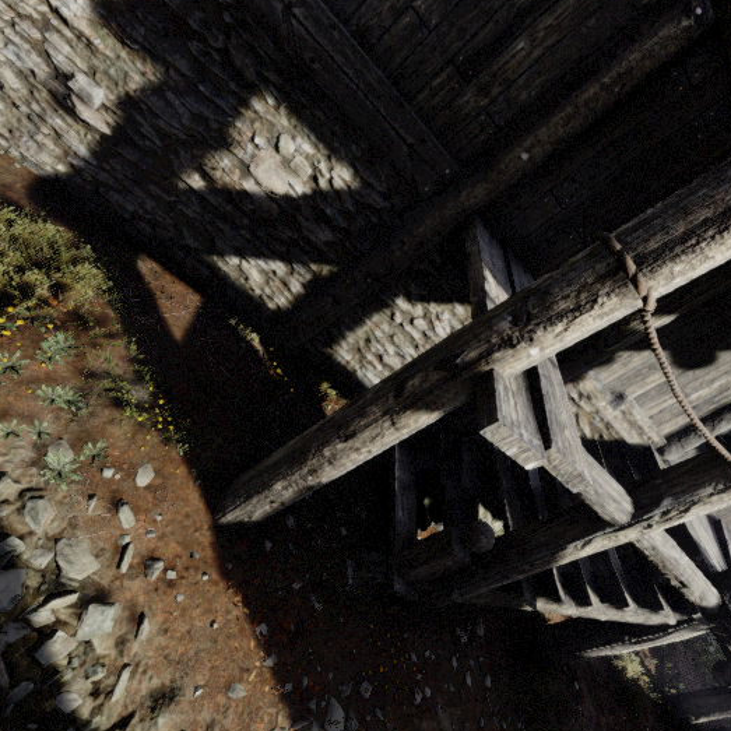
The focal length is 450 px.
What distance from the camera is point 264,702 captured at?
3349 mm

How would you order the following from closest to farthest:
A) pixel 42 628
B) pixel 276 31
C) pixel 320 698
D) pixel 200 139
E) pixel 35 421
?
pixel 42 628 < pixel 35 421 < pixel 276 31 < pixel 320 698 < pixel 200 139

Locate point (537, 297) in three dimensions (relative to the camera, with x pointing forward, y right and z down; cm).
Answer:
(251, 98, -39)

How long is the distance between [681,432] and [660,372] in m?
1.27

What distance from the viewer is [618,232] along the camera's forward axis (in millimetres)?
2396

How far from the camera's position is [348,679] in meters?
3.90

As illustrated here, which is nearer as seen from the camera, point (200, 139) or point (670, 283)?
point (670, 283)

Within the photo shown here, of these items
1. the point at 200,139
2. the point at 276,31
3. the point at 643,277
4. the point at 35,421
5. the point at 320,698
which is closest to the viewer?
the point at 643,277

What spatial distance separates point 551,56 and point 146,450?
4.55m

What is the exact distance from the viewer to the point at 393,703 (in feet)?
13.5

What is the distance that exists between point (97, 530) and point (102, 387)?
1.13 meters

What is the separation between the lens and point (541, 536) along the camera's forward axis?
404 cm

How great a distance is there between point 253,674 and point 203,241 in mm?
3901

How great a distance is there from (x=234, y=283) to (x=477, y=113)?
294 centimetres

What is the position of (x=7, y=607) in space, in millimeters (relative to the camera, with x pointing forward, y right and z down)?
(2660, -2078, 1409)

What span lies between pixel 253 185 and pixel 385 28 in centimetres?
168

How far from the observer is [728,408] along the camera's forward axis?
230 inches

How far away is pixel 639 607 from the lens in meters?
4.73

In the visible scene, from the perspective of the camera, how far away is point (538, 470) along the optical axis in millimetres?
6416

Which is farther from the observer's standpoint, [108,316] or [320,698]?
[108,316]

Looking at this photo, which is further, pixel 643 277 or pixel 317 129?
pixel 317 129

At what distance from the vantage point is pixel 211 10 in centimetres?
341

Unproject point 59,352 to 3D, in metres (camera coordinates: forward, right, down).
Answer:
(3.59, -2.39, -0.10)
